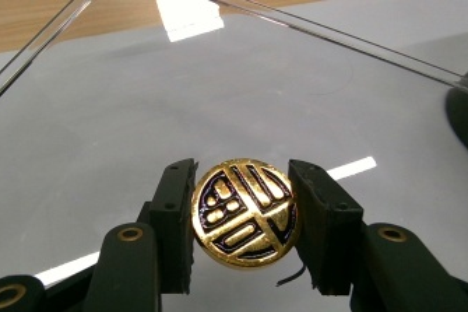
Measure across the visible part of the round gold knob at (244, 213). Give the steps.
Physical size ≈ 3.2 cm
Endpoints: (240, 160), (249, 266)
Apparent size = √((249 - 240)² + (266 - 160)²) = 106 px
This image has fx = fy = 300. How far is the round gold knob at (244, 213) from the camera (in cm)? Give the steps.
Depth = focal length · physical size / apparent size = 300 · 3.2 / 106 = 9.1 cm
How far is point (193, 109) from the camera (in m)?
0.195
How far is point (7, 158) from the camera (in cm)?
16.8
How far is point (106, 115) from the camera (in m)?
0.187
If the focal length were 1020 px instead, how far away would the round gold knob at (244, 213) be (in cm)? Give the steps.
Depth = focal length · physical size / apparent size = 1020 · 3.2 / 106 = 30.8 cm
